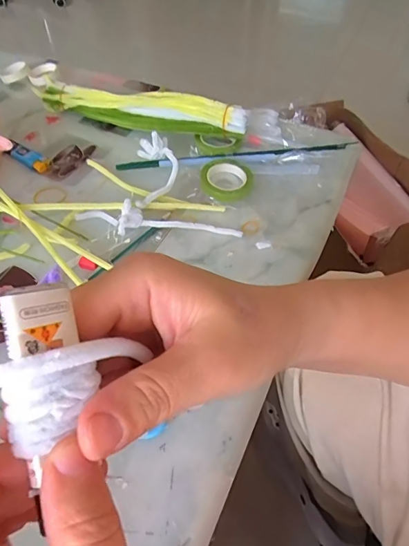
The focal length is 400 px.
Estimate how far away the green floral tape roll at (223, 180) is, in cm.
48.0
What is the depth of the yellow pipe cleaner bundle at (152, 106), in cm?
54.4
